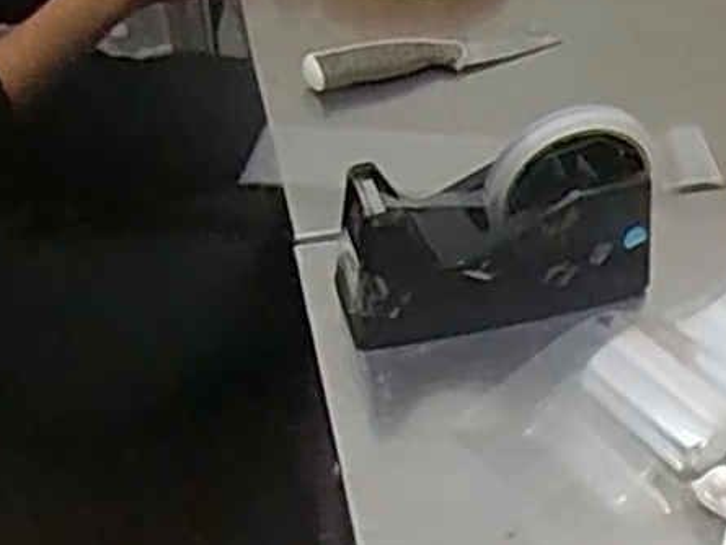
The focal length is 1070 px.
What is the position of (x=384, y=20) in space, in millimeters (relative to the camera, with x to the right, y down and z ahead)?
(17, -192, 816)

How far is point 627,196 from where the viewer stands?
51.9cm

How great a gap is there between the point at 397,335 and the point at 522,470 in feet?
0.319

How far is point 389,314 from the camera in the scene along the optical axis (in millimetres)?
529

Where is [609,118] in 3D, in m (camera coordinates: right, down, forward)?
(0.119, -0.074, 0.505)

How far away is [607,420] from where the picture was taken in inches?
19.01

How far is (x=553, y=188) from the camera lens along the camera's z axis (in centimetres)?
51.4

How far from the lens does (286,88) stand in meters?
0.699

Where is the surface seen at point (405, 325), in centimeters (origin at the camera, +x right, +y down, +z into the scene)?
(2.2, 2.6, 53.6)

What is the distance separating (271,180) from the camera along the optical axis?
0.628m

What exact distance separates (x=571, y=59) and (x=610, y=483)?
366 millimetres

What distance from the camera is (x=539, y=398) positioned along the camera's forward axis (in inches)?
19.65

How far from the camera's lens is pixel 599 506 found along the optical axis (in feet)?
1.510

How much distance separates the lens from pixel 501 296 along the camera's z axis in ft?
1.755

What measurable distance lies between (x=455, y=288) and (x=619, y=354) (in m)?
0.086
